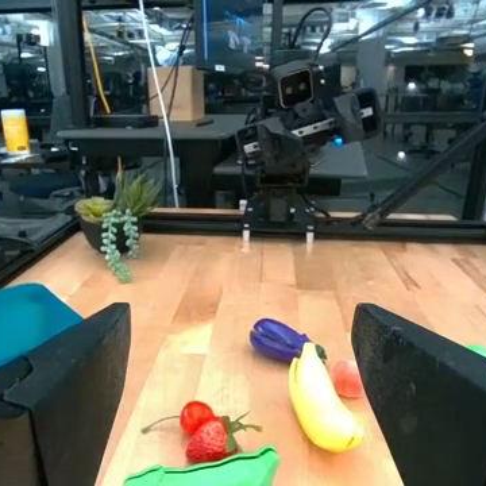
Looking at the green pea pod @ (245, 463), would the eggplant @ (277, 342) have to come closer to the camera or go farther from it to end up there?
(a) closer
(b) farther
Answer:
(a) closer
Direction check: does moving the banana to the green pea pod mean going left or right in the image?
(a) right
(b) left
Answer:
(b) left
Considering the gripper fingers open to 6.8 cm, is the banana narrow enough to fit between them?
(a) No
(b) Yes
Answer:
(b) Yes
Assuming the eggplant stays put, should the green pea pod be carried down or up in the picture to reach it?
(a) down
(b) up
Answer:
(b) up
